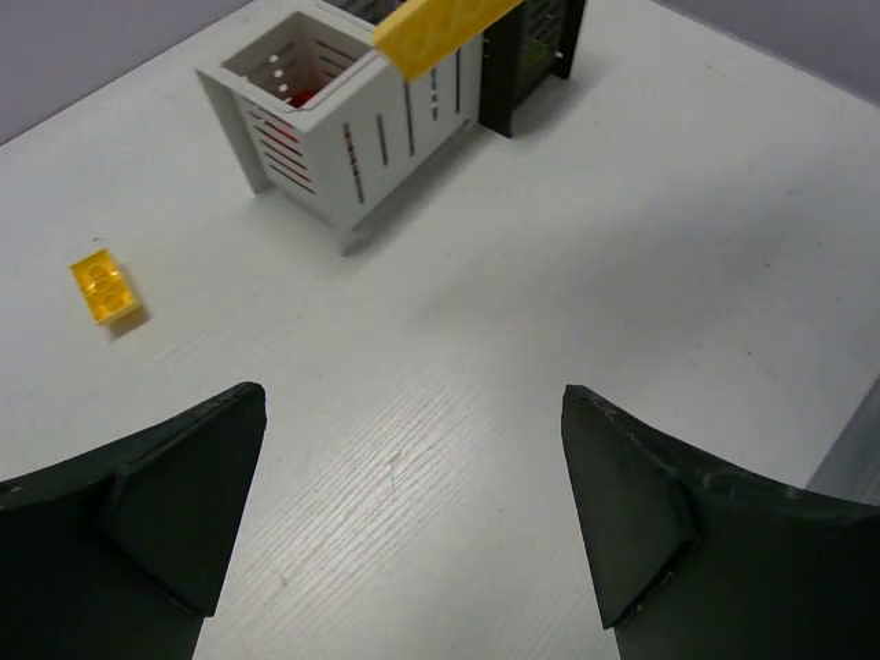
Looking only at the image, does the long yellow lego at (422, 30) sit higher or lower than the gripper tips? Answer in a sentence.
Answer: In the image, the long yellow lego at (422, 30) appears higher than the gripper tips.
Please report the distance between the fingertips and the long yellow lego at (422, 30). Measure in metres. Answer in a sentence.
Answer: The distance separating the long yellow lego at (422, 30) from the fingertips is 0.212 m.
